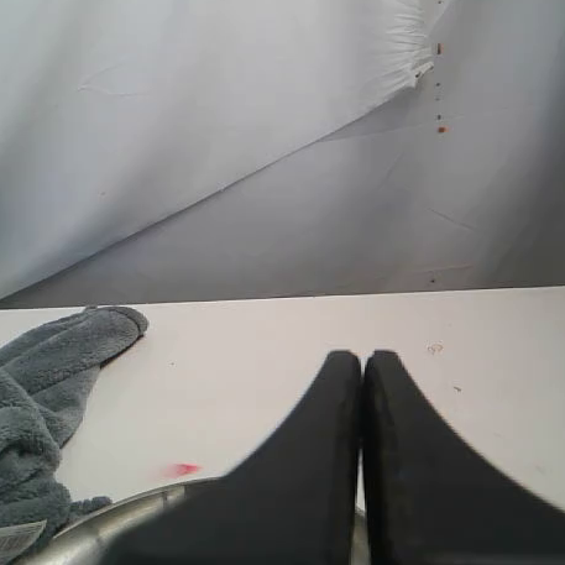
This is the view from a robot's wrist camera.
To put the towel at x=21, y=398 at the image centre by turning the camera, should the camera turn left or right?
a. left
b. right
a.
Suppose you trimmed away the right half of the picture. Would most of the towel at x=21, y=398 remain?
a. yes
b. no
a.
